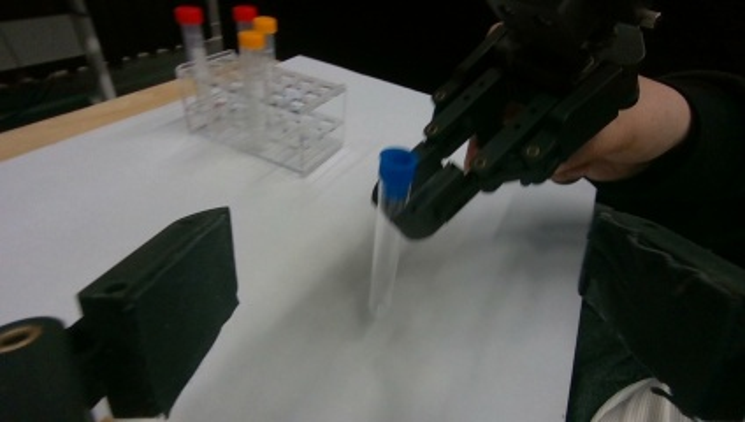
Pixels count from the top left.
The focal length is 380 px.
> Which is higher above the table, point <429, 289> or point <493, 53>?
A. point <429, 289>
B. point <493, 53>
B. point <493, 53>
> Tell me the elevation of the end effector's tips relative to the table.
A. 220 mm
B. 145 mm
B. 145 mm
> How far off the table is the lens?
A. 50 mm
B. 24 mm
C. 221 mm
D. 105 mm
C. 221 mm
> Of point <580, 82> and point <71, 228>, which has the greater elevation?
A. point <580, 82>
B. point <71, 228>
A. point <580, 82>
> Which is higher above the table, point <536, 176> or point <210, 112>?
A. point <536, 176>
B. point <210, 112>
A. point <536, 176>
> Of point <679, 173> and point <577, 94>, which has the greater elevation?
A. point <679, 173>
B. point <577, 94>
B. point <577, 94>
